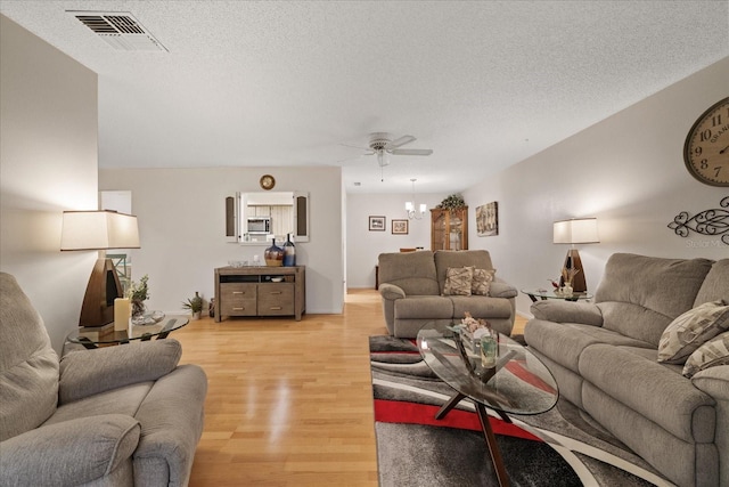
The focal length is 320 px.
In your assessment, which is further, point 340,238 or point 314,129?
point 340,238

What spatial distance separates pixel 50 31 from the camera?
6.28 feet

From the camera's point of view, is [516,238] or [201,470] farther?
[516,238]

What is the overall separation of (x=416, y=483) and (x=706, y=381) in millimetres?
1376

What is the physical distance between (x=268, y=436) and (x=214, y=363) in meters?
1.47

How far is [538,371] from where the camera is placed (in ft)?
6.02

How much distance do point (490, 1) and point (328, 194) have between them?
3771mm

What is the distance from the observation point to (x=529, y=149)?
438 cm

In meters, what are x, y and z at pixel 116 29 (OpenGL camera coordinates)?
(-1.46, 1.26, -1.89)

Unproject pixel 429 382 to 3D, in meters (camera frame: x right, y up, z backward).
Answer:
(0.52, -1.11, -2.56)

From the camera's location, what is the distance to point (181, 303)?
5156 millimetres

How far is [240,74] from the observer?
7.91 feet

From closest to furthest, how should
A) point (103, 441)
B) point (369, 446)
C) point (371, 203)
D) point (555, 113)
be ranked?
1. point (103, 441)
2. point (369, 446)
3. point (555, 113)
4. point (371, 203)

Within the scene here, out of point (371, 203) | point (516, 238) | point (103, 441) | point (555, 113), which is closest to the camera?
point (103, 441)

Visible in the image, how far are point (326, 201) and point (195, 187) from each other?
214cm

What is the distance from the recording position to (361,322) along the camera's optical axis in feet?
15.2

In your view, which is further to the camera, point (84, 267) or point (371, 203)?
point (371, 203)

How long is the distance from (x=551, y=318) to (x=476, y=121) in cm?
204

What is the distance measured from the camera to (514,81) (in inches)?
99.7

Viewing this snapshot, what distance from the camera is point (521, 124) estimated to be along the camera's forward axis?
345 cm

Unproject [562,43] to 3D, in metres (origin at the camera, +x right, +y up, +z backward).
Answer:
(1.27, 1.28, -2.06)

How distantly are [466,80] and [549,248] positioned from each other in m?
2.80

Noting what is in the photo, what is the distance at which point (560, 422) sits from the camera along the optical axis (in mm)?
2006
